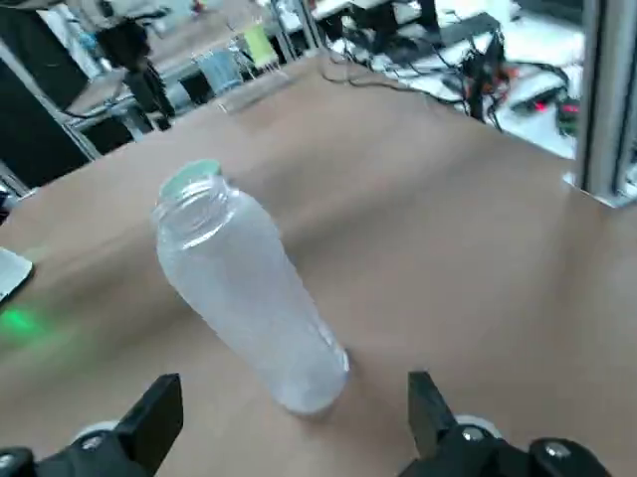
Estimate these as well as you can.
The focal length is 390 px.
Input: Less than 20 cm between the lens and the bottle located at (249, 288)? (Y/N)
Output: N
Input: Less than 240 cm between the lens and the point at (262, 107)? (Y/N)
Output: Y
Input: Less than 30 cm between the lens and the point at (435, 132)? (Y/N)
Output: N
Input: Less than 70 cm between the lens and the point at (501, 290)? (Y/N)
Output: Y
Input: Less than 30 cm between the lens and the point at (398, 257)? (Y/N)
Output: N
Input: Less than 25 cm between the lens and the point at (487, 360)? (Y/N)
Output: N
